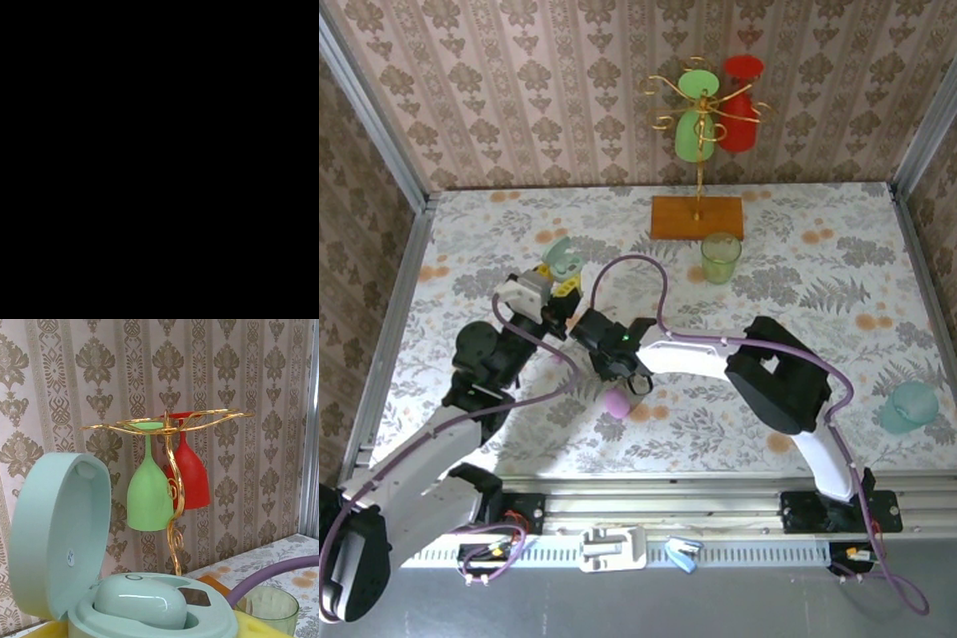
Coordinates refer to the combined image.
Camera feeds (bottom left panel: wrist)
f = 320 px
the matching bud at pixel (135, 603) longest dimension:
0.02 m.
